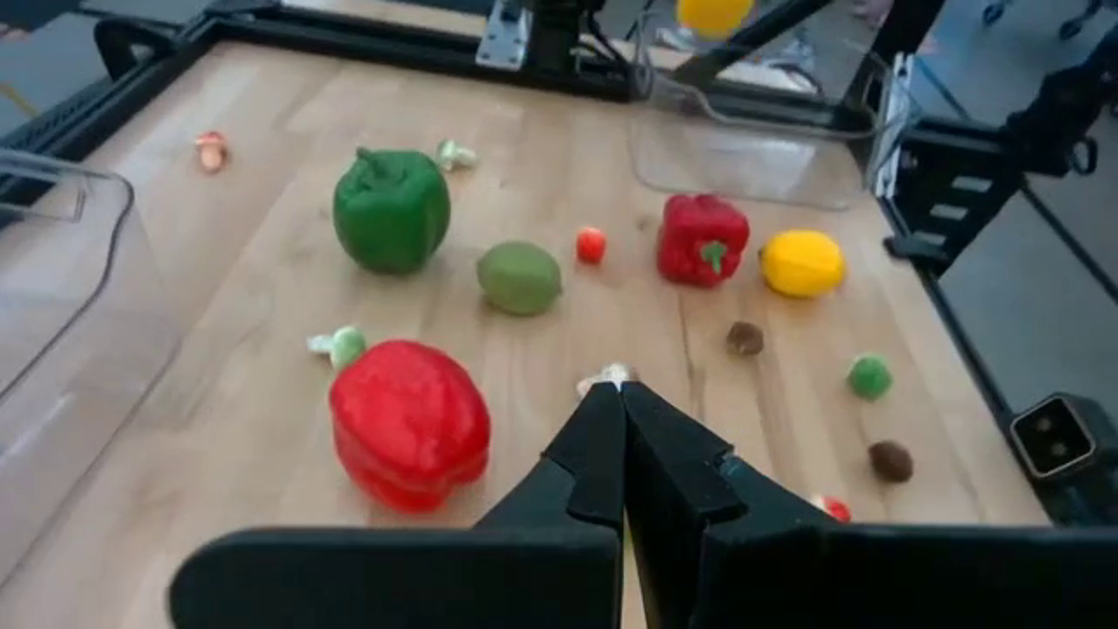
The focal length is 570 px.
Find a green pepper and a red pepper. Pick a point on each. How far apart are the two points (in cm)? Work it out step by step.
Green pepper: at (390, 193), depth ≈ 37.3 cm
Red pepper: at (406, 399), depth ≈ 27.4 cm
Gap across the image ≈ 12.8 cm
Depth gap = 37.3 − 27.4 = 9.9 cm
Distance = √(gap across the image² + depth gap²) = √(12.8² + 9.9²) = 16.2 cm
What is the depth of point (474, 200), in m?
0.498
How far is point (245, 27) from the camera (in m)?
0.619
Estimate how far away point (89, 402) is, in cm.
32.0
